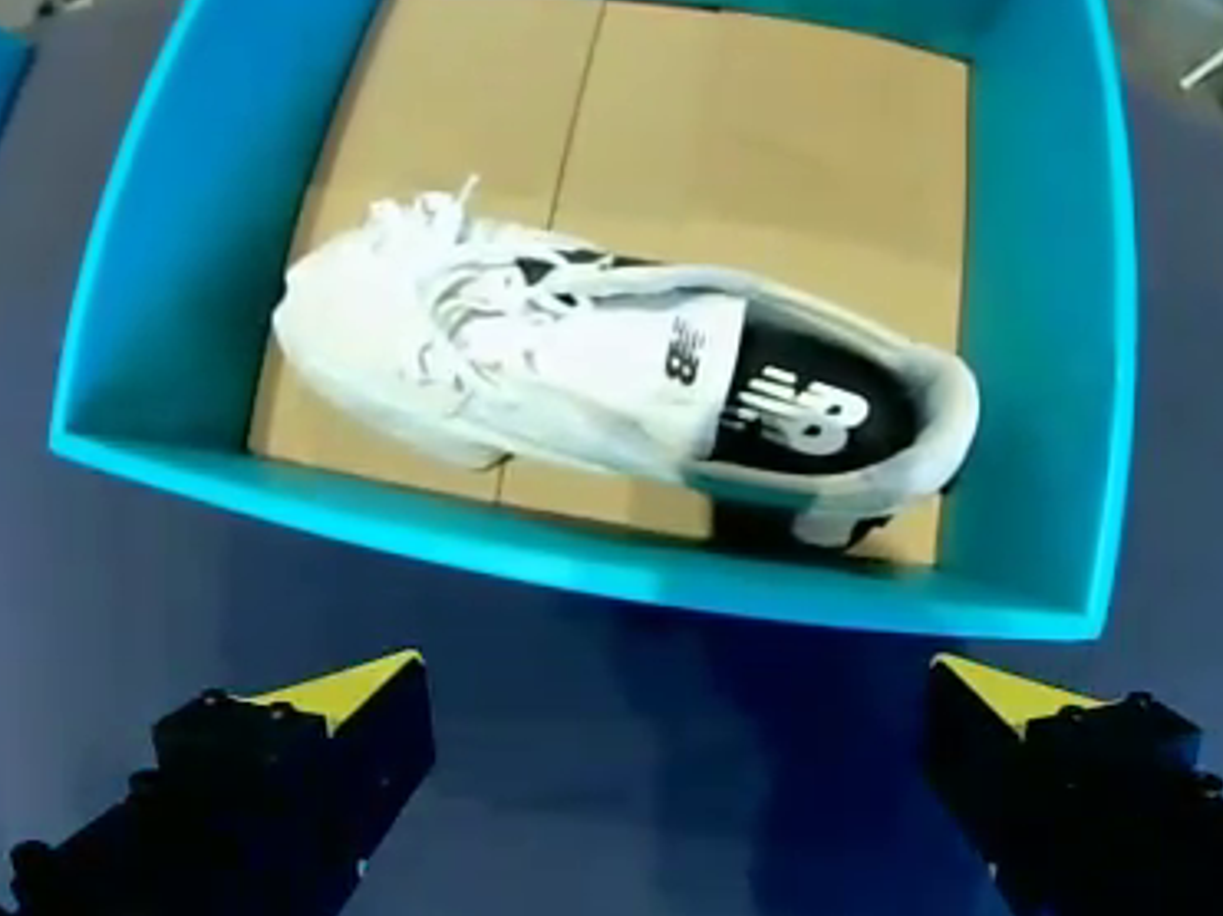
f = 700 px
Query: Any idea how wide the shoe near x=476, y=337 is? Report lengths in m. Number only.
Result: 0.07
Query: Guess how far the shoe near x=476, y=337 is from the lens. Report lengths in m. Number only.
Result: 0.24
